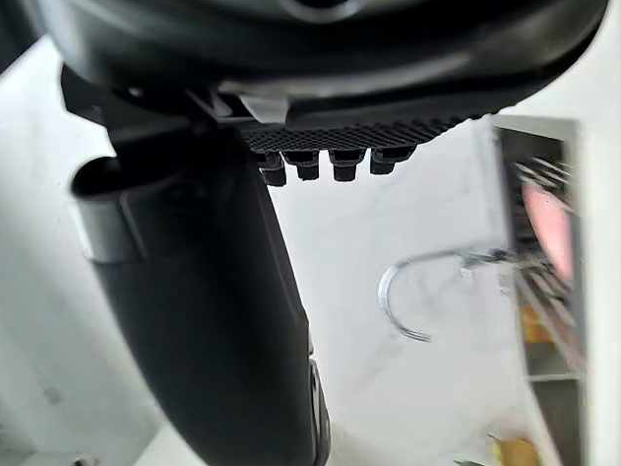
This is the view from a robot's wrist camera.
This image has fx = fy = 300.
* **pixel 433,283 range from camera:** 33.4 in
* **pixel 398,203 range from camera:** 32.0 in
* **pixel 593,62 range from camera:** 10.1 in
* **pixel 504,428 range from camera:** 36.5 in
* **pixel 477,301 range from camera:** 32.4 in
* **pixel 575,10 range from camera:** 1.8 in
